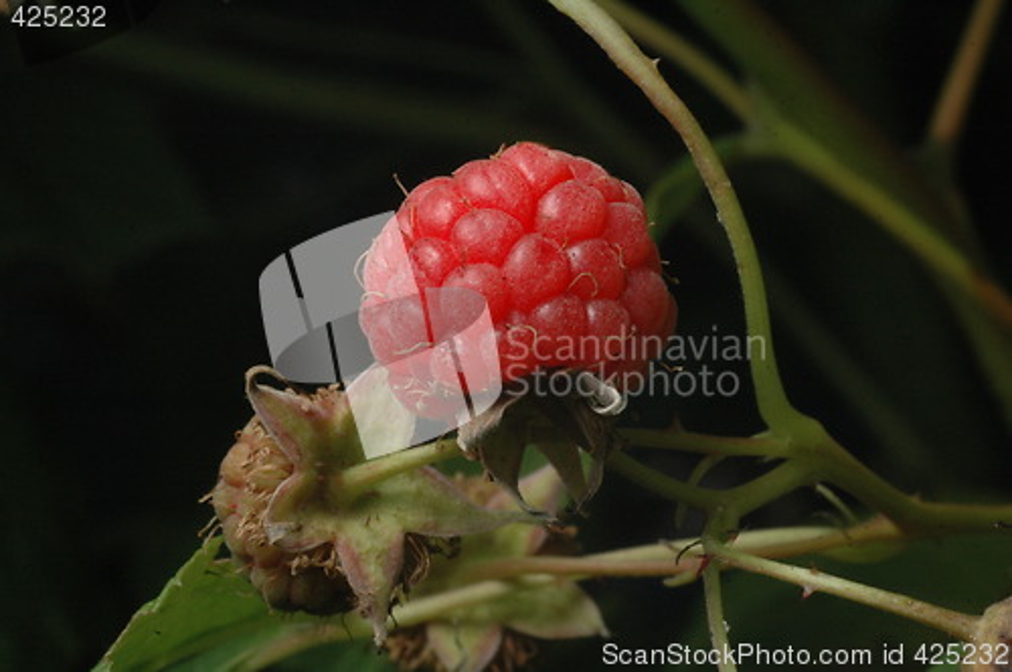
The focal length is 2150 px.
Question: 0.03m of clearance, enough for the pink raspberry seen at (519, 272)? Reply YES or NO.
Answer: YES

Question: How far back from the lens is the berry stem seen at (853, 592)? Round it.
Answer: 0.12m

